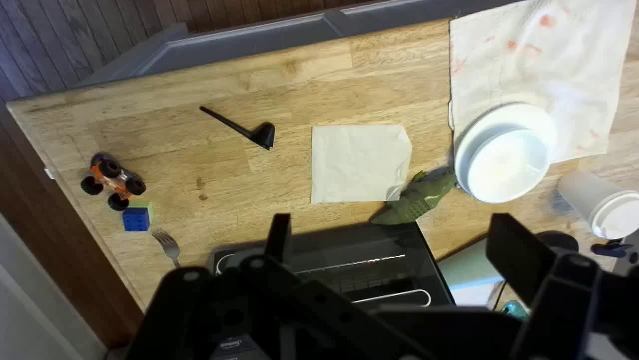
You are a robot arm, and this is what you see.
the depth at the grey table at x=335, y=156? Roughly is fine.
Not in the image
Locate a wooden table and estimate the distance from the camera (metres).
x=239, y=184, 0.59m
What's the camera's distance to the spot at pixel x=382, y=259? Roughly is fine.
About 0.59m
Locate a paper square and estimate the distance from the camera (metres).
x=360, y=162, 0.60m
